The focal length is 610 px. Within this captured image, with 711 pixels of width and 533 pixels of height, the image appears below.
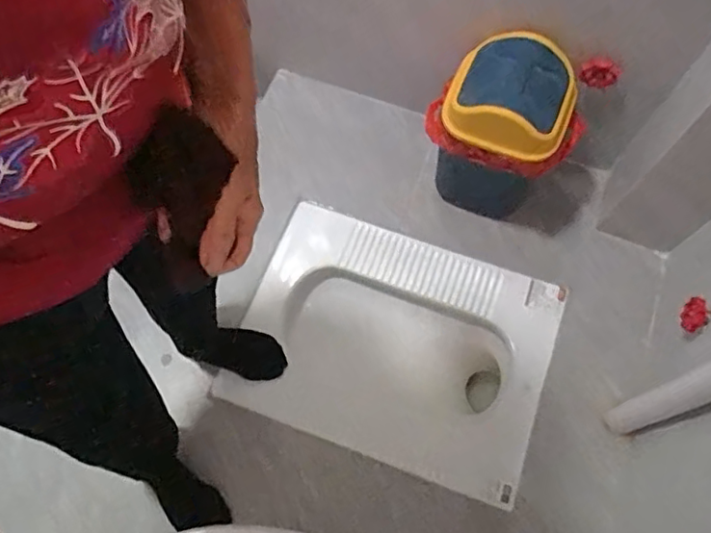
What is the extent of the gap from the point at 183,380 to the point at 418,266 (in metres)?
0.51

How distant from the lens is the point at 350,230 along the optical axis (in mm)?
1253

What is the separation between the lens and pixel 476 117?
1.01 m

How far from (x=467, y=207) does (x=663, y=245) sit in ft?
1.27

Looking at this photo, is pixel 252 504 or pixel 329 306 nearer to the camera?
pixel 252 504

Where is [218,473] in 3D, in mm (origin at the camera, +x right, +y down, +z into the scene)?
(-245, 370, 1087)

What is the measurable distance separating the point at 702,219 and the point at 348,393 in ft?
2.32

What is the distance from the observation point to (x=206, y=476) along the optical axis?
1084mm

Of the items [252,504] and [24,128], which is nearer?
[24,128]

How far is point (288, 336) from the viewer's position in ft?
3.91

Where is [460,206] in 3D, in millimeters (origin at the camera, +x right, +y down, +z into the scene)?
(225, -130, 1313)

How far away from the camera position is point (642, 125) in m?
1.11

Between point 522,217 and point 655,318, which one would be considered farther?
point 522,217

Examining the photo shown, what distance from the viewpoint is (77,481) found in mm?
1112

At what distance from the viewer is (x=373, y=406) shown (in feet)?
3.87

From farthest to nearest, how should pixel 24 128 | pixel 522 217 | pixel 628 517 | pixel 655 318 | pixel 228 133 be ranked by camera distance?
pixel 522 217, pixel 655 318, pixel 628 517, pixel 228 133, pixel 24 128

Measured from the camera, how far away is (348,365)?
121.6cm

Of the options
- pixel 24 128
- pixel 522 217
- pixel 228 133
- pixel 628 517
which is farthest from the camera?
pixel 522 217

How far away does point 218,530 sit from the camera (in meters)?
0.73

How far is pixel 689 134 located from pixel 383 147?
0.59 meters

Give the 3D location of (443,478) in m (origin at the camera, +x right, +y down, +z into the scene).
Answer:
(0.158, 0.382, 1.095)

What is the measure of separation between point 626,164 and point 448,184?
1.160ft

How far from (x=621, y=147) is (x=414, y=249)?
449 mm
